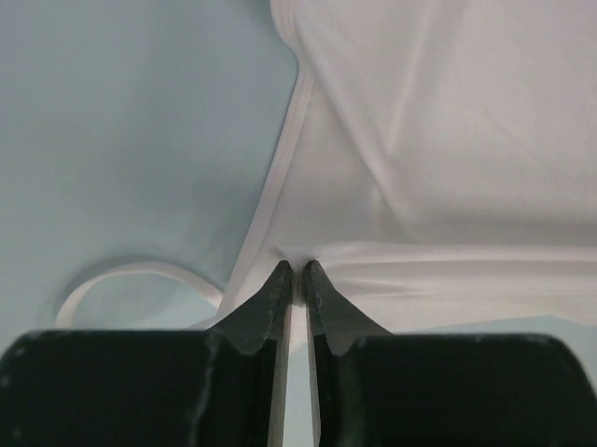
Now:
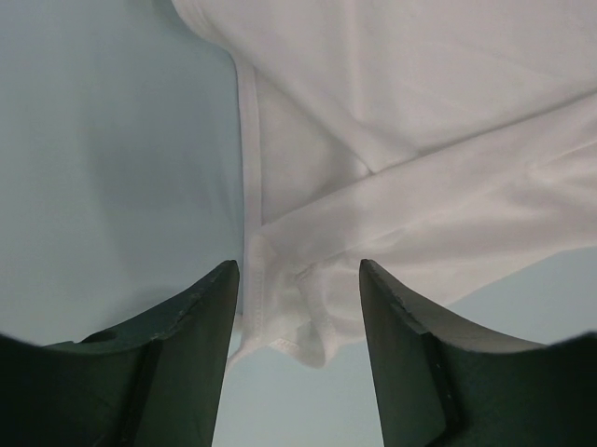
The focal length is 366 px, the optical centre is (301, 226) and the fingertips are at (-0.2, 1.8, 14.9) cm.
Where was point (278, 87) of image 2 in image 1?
[331, 103]
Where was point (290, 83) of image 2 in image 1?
[343, 104]
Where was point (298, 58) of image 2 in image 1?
[357, 85]
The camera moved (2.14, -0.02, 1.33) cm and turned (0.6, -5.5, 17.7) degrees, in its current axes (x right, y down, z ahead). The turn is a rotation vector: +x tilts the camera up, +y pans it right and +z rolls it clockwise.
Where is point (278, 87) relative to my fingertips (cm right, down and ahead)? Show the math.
Match in image 1: (331, 103)
Lens distortion: small
Without the rotation = (331, 103) rotated by (-0.6, 5.5, -17.7) degrees = (327, 98)
Shift in x = 327 - 278 = 49 px
Pixels from centre = 327 - 301 = 26 px
Depth = (focal length * move right - pixels from centre * move ahead) / shift = (366 * 2.14 - 26 * 1.33) / 49 = (783.24 - 34.58) / 49 = 748.66 / 49 = 15.3 cm
Right of the camera = (x - centre x) * depth / focal length = (278 - 301) * 15.3 / 366 = -1.0 cm
Down from the camera = (y - centre y) * depth / focal length = (87 - 226) * 15.3 / 366 = -5.8 cm
From the fingertips = (right, down, depth) - fingertips = (-1.0, -5.8, 15.3) - (-0.2, 1.8, 14.9) = (-0.8, -7.6, 0.4) cm
Between the fingers? no
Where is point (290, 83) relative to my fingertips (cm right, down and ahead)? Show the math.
Match in image 1: (343, 104)
Lens distortion: small
Without the rotation = (343, 104) rotated by (-0.6, 5.5, -17.7) degrees = (339, 94)
Shift in x = 339 - 290 = 49 px
Pixels from centre = 339 - 301 = 38 px
Depth = (focal length * move right - pixels from centre * move ahead) / shift = (366 * 2.14 - 38 * 1.33) / 49 = (783.24 - 50.54) / 49 = 732.7 / 49 = 15.0 cm
Right of the camera = (x - centre x) * depth / focal length = (290 - 301) * 15.0 / 366 = -0.5 cm
Down from the camera = (y - centre y) * depth / focal length = (83 - 226) * 15.0 / 366 = -5.9 cm
From the fingertips = (right, down, depth) - fingertips = (-0.5, -5.9, 15.0) - (-0.2, 1.8, 14.9) = (-0.3, -7.7, 0.1) cm
Between the fingers? no
